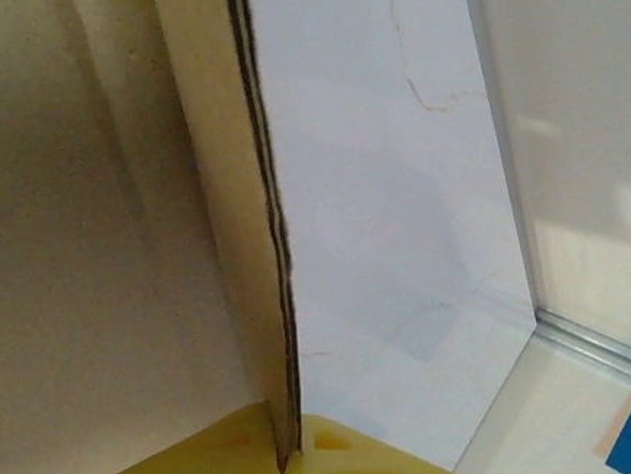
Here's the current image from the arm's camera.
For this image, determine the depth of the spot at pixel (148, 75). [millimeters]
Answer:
197mm.
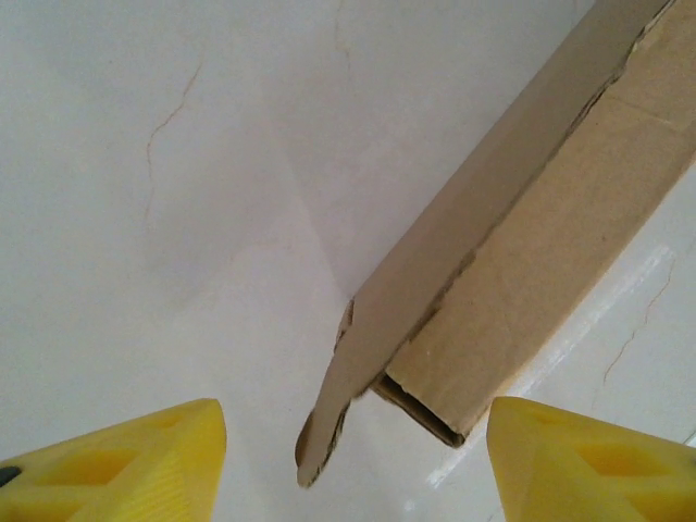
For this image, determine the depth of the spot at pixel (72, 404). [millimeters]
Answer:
305mm.
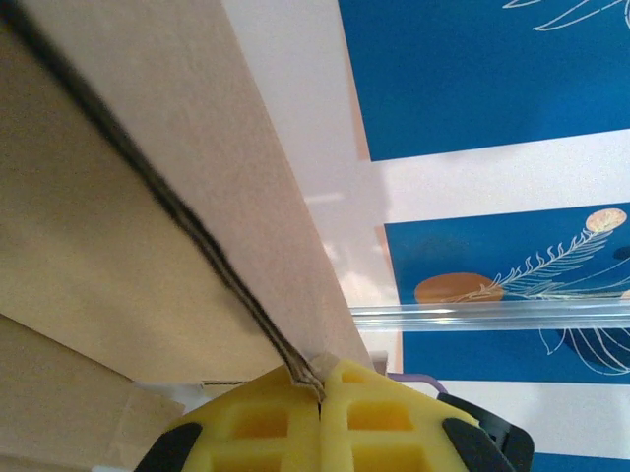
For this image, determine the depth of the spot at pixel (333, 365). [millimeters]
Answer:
87mm.
